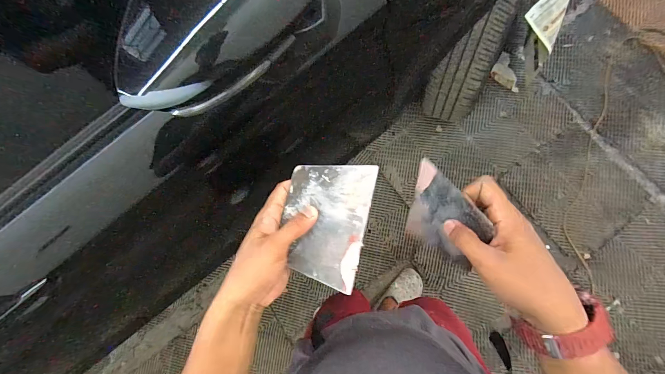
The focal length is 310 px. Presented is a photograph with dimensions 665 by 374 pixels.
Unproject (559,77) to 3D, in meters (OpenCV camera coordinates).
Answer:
(0.976, -0.470, 1.348)

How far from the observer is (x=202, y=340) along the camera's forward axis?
1.071ft

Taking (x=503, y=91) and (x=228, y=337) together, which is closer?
(x=228, y=337)

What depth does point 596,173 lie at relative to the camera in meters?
1.316

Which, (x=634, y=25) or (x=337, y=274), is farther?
(x=634, y=25)

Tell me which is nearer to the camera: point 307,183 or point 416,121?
point 307,183

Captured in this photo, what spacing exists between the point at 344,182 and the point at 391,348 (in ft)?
0.712

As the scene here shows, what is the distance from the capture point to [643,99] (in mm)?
1307

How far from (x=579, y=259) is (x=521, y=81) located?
31.03 inches

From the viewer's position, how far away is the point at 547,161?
1326mm

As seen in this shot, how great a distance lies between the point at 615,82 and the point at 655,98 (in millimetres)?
152

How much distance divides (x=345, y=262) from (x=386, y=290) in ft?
3.751

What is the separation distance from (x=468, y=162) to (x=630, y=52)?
2.630 feet

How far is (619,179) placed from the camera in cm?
130.9

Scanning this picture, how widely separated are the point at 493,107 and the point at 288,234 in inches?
53.75

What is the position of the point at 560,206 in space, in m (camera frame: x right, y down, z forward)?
(0.957, 0.083, 1.315)

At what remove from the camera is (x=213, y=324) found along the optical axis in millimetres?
325

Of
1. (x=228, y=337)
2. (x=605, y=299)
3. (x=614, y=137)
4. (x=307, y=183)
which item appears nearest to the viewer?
(x=228, y=337)

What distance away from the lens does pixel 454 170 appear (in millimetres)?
1399

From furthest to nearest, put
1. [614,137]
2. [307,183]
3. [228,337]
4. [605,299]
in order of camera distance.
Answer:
1. [614,137]
2. [605,299]
3. [307,183]
4. [228,337]

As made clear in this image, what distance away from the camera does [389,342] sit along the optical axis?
16.22 inches

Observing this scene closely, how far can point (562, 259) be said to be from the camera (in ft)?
4.240

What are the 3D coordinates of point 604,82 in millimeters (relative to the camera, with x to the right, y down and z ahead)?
(1157, -445, 1332)
